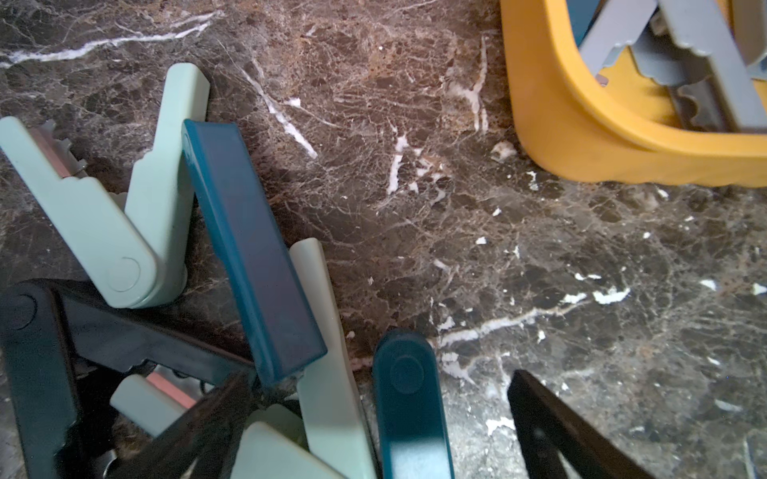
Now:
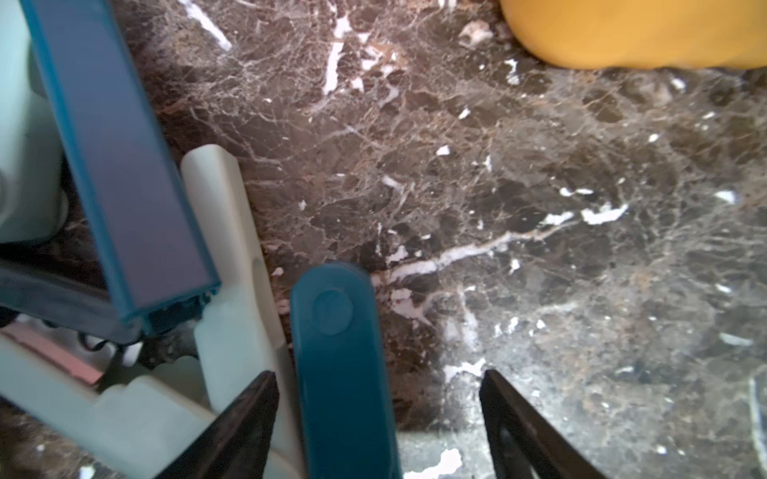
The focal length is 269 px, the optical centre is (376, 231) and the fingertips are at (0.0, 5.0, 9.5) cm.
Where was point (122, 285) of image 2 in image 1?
[271, 357]
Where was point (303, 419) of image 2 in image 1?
[383, 461]
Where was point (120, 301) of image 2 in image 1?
[269, 368]
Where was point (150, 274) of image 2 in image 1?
[287, 347]
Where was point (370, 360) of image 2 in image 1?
[437, 416]
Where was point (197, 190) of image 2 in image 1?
[301, 274]
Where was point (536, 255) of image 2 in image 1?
[558, 328]
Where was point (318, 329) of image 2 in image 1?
[397, 389]
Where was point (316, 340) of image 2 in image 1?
[394, 398]
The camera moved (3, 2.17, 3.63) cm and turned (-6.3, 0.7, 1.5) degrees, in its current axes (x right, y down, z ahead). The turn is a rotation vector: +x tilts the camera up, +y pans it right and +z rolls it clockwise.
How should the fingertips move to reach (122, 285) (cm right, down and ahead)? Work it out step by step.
In image 1: (271, 357)
Lens distortion: small
Corrected for the turn = (271, 357) rotated by (6.3, -0.7, -1.5) degrees = (275, 326)
Disparity in x = 275 - 122 = 153 px
Pixels from centre = 275 - 376 = -101 px
Depth = (focal length * move right - pixels from centre * move ahead) / disparity = (269 * 3 - (-101) * 3.63) / 153 = (807 - (-366.63)) / 153 = 1173.63 / 153 = 7.7 cm
Right of the camera = (x - centre x) * depth / focal length = (122 - 376) * 7.7 / 269 = -7.3 cm
Down from the camera = (y - centre y) * depth / focal length = (285 - 231) * 7.7 / 269 = 1.5 cm
Offset = (right, down, depth) - fingertips = (-7.3, 1.5, 7.7) - (0.0, 5.0, 9.5) = (-7.3, -3.5, -1.8) cm
Between the fingers? no
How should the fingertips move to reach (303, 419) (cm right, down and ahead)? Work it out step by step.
In image 1: (383, 461)
Lens distortion: small
Corrected for the turn = (383, 461) rotated by (6.3, -0.7, -1.5) degrees = (384, 414)
Disparity in x = 384 - 303 = 81 px
Pixels from centre = 384 - 376 = 8 px
Depth = (focal length * move right - pixels from centre * move ahead) / disparity = (269 * 3 - 8 * 3.63) / 81 = (807 - 29.04) / 81 = 777.96 / 81 = 9.6 cm
Right of the camera: about -2.6 cm
Down from the camera: about 6.3 cm
Offset = (right, down, depth) - fingertips = (-2.6, 6.3, 9.6) - (0.0, 5.0, 9.5) = (-2.6, 1.3, 0.1) cm
Between the fingers? maybe
